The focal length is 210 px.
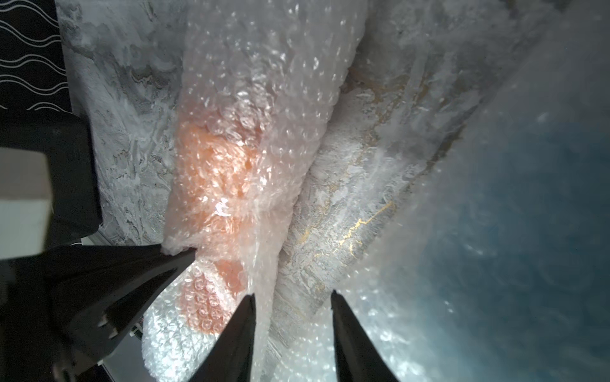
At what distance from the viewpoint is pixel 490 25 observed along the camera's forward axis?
113mm

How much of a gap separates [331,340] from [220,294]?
0.11 meters

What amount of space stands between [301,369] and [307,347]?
0.03 metres

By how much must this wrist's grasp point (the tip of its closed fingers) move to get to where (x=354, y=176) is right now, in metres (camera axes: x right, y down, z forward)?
(0.043, -0.058, 0.068)

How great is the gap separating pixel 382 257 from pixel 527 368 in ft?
0.33

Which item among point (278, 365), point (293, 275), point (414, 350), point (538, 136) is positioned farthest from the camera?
point (278, 365)

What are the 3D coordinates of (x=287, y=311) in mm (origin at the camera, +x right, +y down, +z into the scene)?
(-10, 123, 227)

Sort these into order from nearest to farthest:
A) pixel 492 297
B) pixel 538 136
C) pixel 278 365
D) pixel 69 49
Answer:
1. pixel 538 136
2. pixel 492 297
3. pixel 278 365
4. pixel 69 49

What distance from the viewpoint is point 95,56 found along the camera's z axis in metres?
0.32

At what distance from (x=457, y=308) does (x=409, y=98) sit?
13.7 cm

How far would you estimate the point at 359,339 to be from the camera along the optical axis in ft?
0.22

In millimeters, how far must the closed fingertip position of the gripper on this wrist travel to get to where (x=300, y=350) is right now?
173

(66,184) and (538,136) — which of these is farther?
(66,184)

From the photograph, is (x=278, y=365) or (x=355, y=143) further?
(x=278, y=365)

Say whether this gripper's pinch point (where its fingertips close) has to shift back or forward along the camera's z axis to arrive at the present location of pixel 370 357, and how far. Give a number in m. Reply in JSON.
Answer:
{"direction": "back", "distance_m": 0.034}

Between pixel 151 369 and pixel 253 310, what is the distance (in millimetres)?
207

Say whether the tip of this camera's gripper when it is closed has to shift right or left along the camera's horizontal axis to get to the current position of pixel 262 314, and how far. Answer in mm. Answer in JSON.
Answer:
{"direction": "left", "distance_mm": 35}

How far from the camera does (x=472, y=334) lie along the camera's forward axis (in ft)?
0.48

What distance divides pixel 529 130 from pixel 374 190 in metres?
0.09

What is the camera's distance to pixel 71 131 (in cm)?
36.2

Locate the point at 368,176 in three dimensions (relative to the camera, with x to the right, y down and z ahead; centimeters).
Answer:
(5.3, -0.8, 15.9)

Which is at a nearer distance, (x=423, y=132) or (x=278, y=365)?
(x=423, y=132)

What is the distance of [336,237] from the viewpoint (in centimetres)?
18.1

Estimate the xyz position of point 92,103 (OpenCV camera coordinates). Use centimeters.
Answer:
(-34.1, -13.1, 35.6)

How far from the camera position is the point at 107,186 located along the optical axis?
398 mm

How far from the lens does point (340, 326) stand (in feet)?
0.25

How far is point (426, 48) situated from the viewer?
0.418 ft
